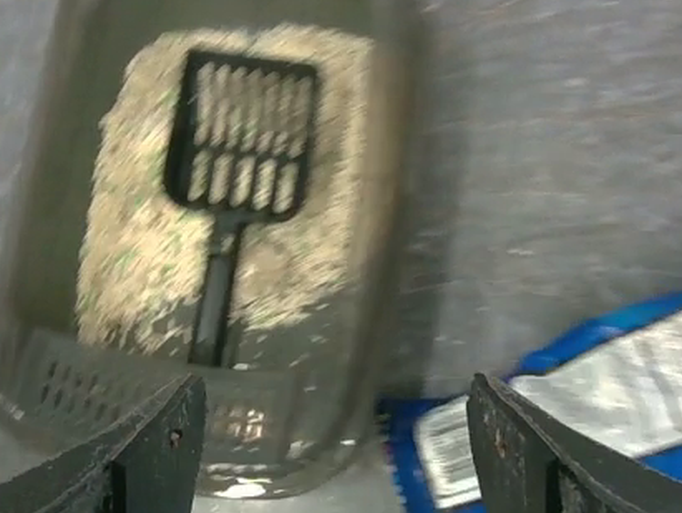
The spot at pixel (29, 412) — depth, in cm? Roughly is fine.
roughly 39 centimetres
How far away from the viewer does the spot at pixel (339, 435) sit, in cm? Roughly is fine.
roughly 35 centimetres
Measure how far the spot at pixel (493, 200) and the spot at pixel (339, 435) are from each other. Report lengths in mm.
roughly 203 millimetres
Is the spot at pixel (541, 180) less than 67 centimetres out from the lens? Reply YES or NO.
YES
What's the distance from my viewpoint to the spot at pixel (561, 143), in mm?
roughly 457 millimetres
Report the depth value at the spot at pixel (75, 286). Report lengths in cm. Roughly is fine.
roughly 48 centimetres
